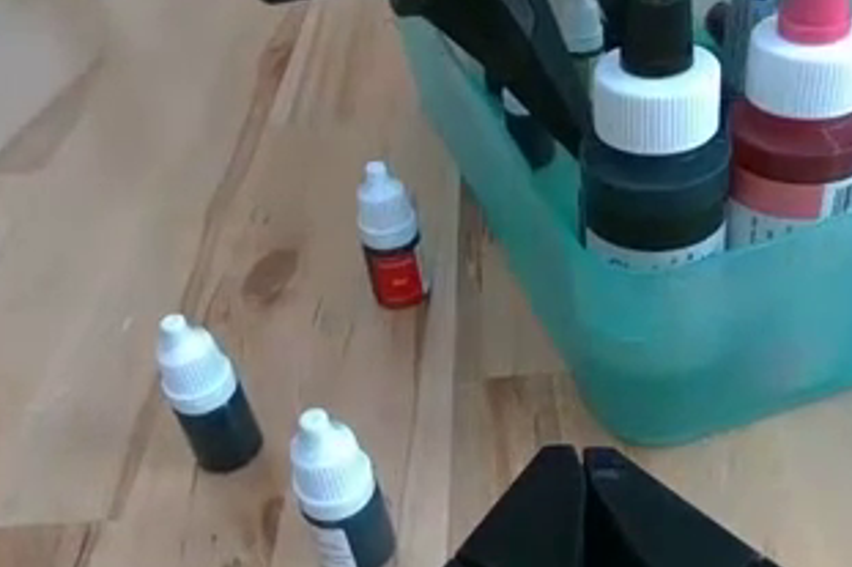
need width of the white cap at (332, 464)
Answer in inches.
0.7 in
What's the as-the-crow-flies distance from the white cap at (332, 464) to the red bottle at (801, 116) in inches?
5.0 in
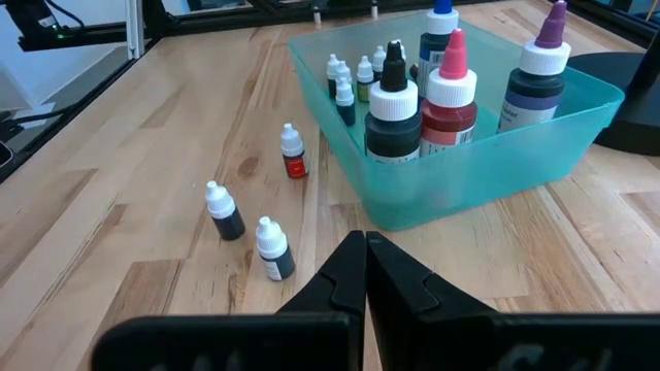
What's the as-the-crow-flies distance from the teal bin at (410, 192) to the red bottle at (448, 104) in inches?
2.2 in
